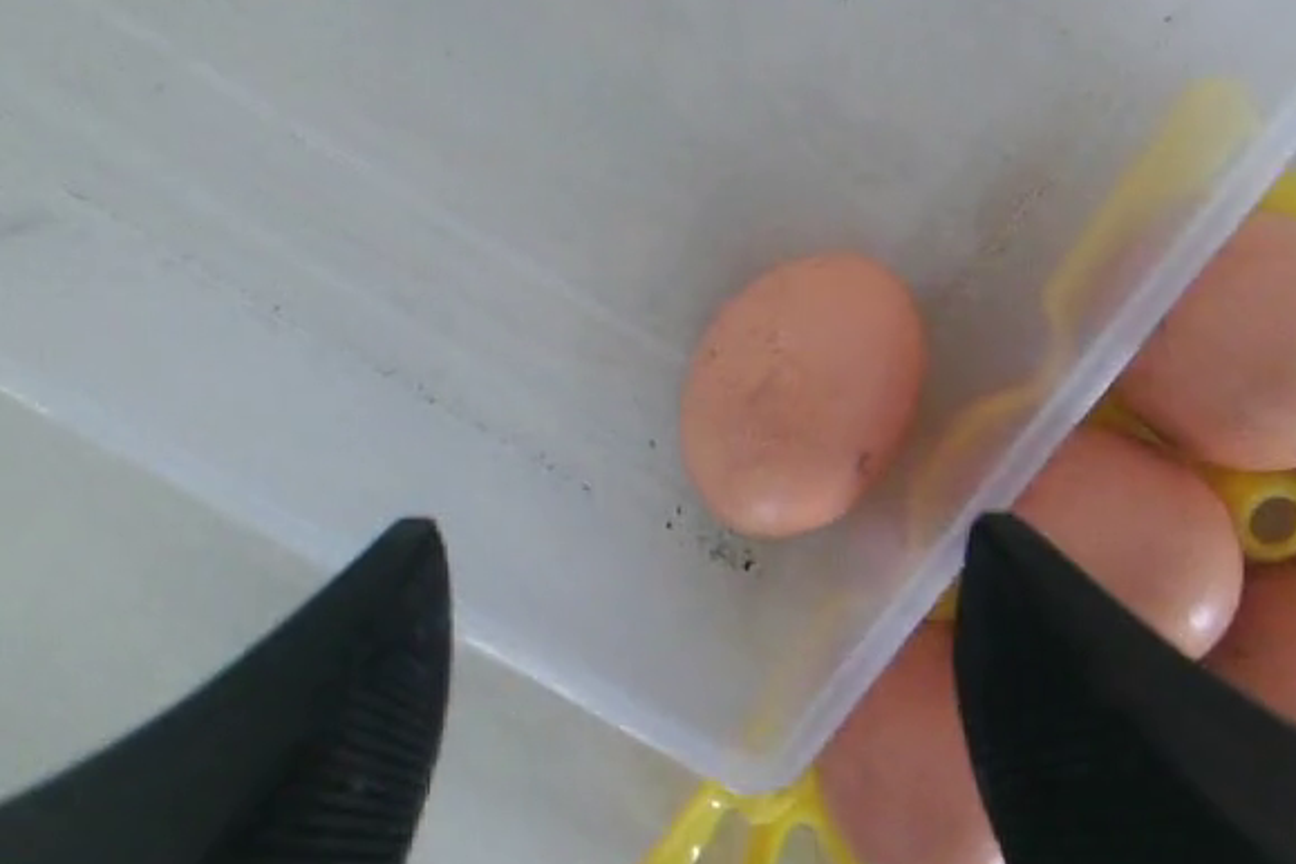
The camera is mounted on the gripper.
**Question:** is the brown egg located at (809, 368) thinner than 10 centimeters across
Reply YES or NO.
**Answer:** YES

